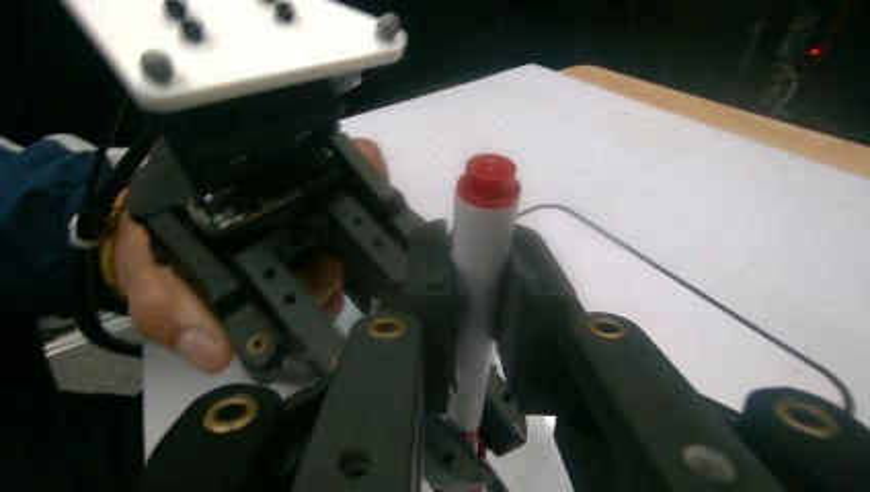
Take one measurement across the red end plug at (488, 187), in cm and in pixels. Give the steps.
Physical size: about 1.0 cm
Endpoints: (488, 154), (488, 208)
Size in the image = 208 - 154 = 54 px
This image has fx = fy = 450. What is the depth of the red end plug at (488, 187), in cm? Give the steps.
Depth = focal length * physical size / size in the image = 450 * 1.0 / 54 = 8.3 cm
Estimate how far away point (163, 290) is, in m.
0.14
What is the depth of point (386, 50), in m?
0.11
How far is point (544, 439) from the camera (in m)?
0.19
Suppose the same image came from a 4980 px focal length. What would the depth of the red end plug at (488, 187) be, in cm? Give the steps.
Depth = focal length * physical size / size in the image = 4980 * 1.0 / 54 = 92.2 cm
